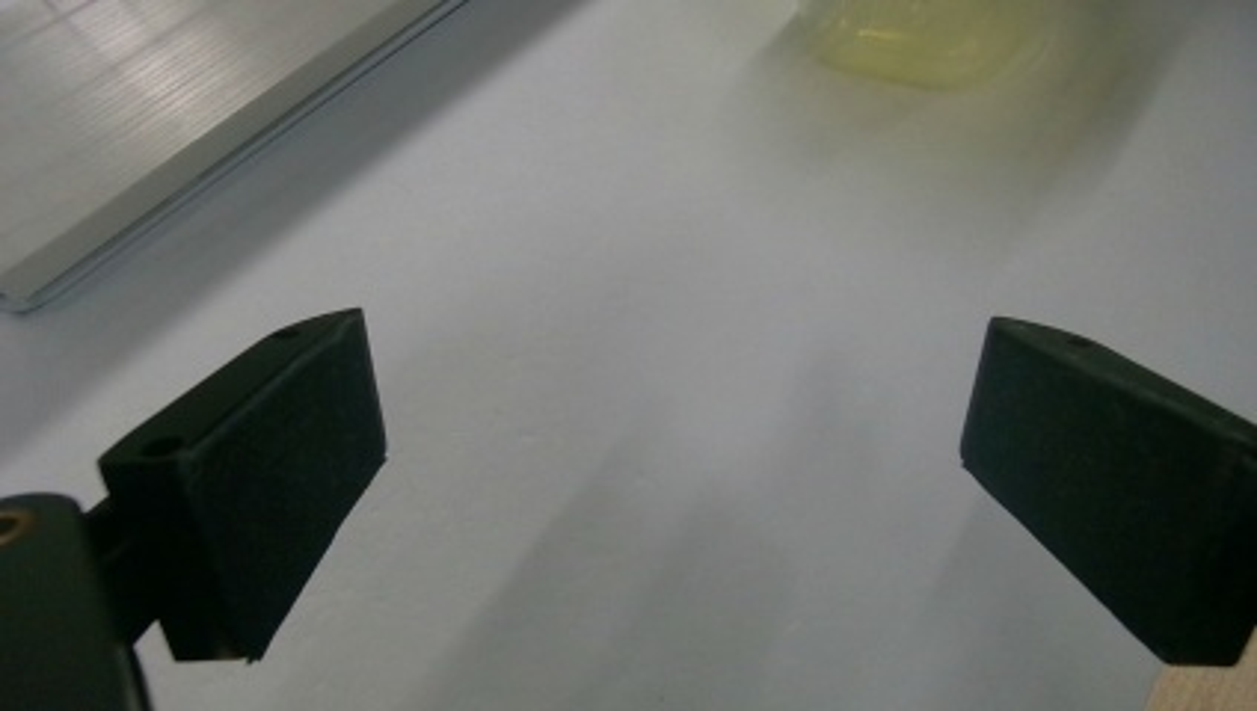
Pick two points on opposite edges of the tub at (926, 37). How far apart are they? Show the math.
True span: about 7.1 cm
Edges: (810, 45), (1039, 45)
Apparent span = 1039 - 810 = 229 px
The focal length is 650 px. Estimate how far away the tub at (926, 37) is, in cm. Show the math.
Distance from the camera = focal length * true span / apparent span = 650 * 7.1 / 229 = 20.2 cm
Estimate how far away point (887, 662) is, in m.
0.12
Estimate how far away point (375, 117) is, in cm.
21.6
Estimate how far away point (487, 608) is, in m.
0.13
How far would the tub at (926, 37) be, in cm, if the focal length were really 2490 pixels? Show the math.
Distance from the camera = focal length * true span / apparent span = 2490 * 7.1 / 229 = 77.2 cm
